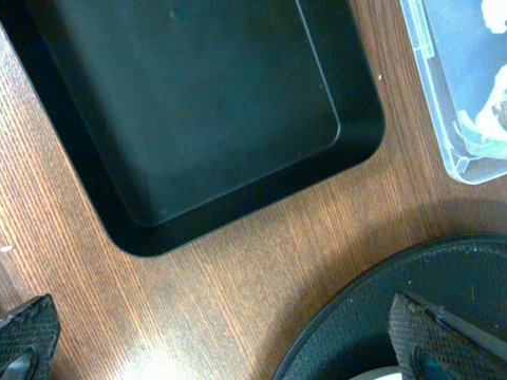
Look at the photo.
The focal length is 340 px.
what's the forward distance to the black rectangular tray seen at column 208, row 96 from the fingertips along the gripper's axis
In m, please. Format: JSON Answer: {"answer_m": 0.17}
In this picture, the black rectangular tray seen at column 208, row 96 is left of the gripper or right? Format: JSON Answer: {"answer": "left"}
